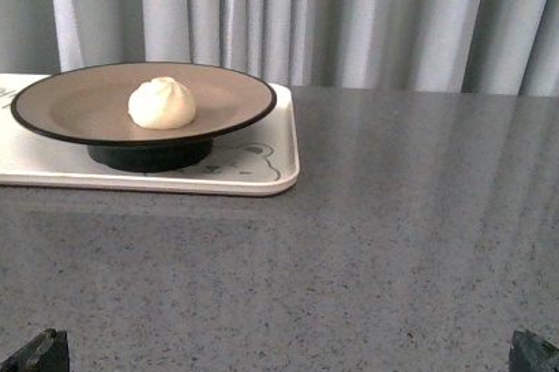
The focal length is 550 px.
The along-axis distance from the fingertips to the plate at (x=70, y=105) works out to 40.3 centimeters.
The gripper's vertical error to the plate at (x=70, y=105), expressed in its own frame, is 8.3 centimeters down.
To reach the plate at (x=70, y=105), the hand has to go left.
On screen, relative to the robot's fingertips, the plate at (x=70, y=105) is higher.
